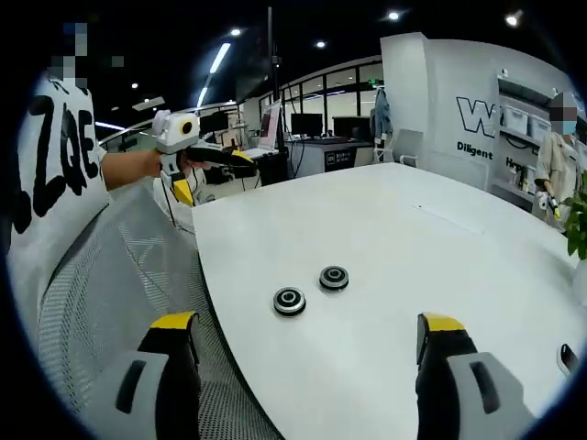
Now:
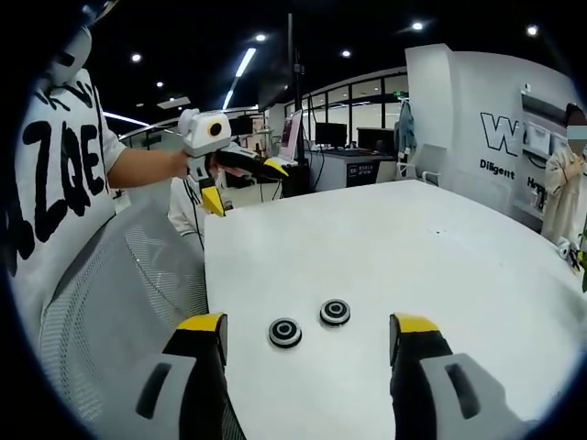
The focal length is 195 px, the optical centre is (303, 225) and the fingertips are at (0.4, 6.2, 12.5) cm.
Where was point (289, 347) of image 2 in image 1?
[294, 315]
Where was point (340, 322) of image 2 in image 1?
[340, 286]
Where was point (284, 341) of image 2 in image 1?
[290, 309]
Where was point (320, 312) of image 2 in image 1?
[320, 278]
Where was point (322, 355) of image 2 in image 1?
[326, 320]
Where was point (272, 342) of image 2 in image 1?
[278, 311]
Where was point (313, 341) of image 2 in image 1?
[316, 307]
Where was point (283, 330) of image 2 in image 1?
[288, 298]
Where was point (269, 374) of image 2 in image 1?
[278, 343]
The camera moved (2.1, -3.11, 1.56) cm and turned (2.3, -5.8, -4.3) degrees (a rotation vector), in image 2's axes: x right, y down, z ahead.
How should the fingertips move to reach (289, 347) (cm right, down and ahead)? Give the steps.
In image 1: (294, 315)
Lens distortion: too large to triangulate
Estimated depth ≈ 21.6 cm
Right of the camera ≈ -1.8 cm
Down from the camera ≈ 15.8 cm
Offset = (right, down, depth) - fingertips = (-1.8, 15.8, 21.6) - (0.4, 6.2, 12.5) = (-2.2, 9.6, 9.1) cm
If I closed now, would that point be between the fingertips? no
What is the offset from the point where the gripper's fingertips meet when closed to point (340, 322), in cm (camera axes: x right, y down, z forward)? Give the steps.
In image 1: (340, 286)
Lens distortion: too large to triangulate
Estimated depth ≈ 23.7 cm
Right of the camera ≈ 5.1 cm
Down from the camera ≈ 13.1 cm
Offset = (right, down, depth) - fingertips = (5.1, 13.1, 23.7) - (0.4, 6.2, 12.5) = (4.7, 6.9, 11.2) cm
If I closed now, would that point be between the fingertips? no
